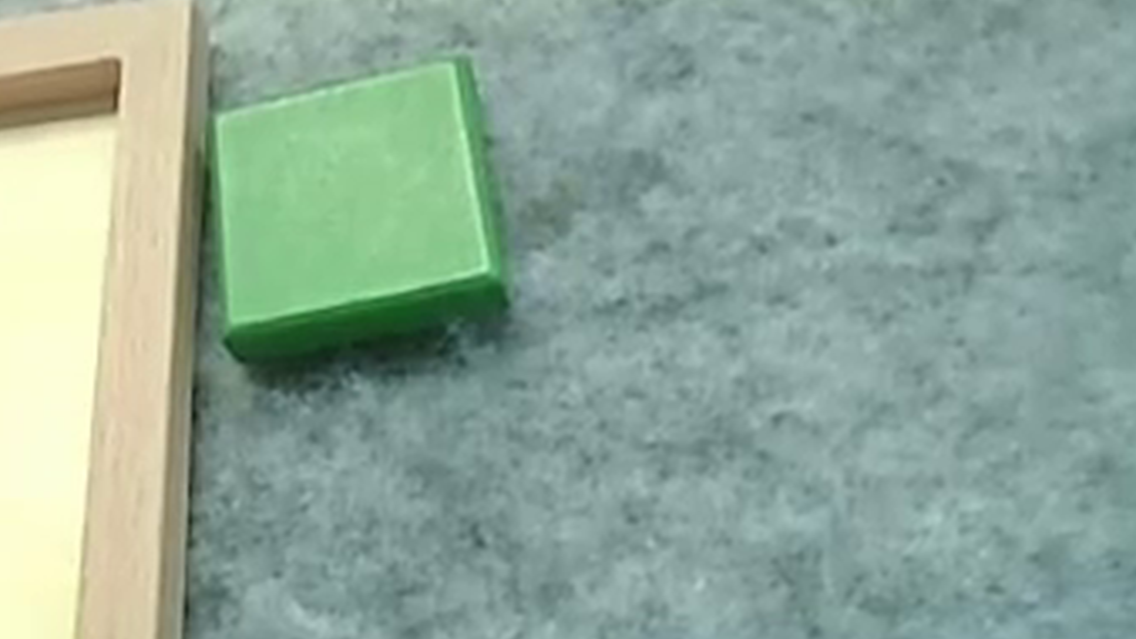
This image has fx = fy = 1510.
1. Ignore everything else; how wide is the green square (millimeters)? Say it as you would aloud.
thirty-four millimetres
